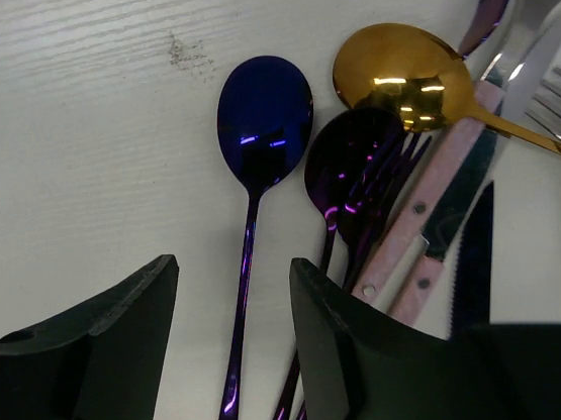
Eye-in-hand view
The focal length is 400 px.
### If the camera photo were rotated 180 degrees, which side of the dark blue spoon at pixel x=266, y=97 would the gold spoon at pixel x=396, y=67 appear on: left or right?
left

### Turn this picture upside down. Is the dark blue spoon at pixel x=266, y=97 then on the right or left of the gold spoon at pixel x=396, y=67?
right

